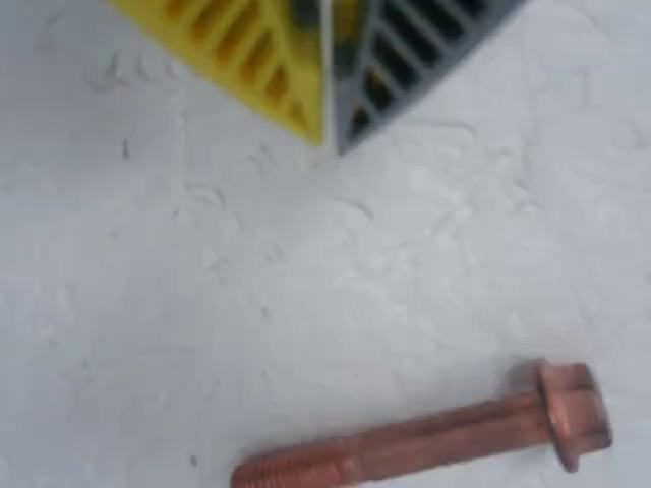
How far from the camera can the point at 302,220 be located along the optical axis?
148 millimetres

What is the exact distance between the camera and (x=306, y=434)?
14.7 cm

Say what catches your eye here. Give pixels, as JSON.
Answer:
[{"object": "white mat", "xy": [154, 306]}, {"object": "bolt", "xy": [427, 442]}]
